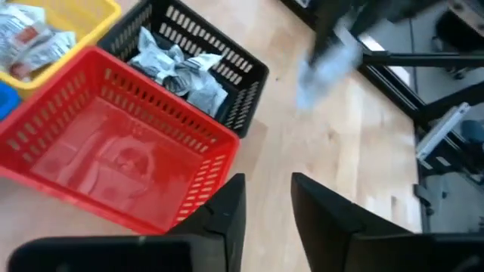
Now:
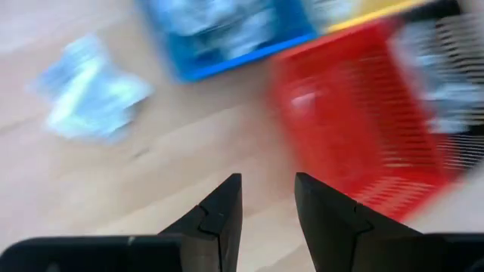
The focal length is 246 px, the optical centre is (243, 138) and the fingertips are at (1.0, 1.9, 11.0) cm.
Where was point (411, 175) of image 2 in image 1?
[214, 152]
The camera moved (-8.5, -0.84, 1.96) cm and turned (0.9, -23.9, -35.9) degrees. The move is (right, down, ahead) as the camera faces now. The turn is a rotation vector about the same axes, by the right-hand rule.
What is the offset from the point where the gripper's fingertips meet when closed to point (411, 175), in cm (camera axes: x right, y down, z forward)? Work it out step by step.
In image 1: (214, 152)
Lens distortion: small
Without the rotation = (214, 152) rotated by (-0.9, 23.9, 35.9) degrees = (308, 168)
Disparity in x = 308 − 411 = -103 px
Pixels from centre = 308 − 243 = 65 px
Depth = (focal length × move right − pixels from centre × move ahead) ÷ disparity = (246 × (-8.5) − 65 × 1.96) ÷ (-103) = (-2091 − 127.4) ÷ (-103) = -2218.4 ÷ (-103) = 21.5 cm
Right of the camera ≈ 14.8 cm
Down from the camera ≈ 3.3 cm
Offset = (right, down, depth) − fingertips = (14.8, 3.3, 21.5) − (1.0, 1.9, 11.0) = (13.8, 1.4, 10.5) cm
Would closing now pinch that exact spot? no
